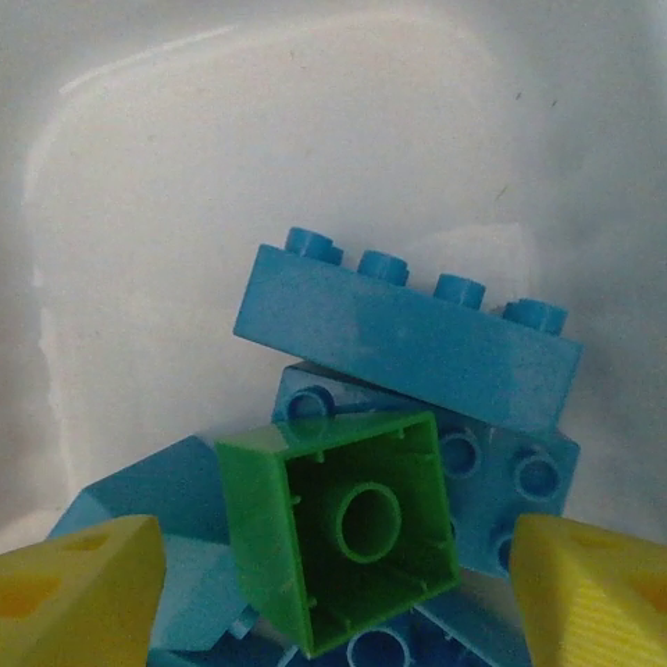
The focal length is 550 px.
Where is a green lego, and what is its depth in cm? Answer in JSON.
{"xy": [342, 541], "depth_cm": 8.8}
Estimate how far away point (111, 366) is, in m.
0.15
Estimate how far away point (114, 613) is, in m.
0.07
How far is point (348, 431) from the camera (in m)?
0.09
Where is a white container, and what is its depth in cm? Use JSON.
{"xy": [92, 160], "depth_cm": 14.3}
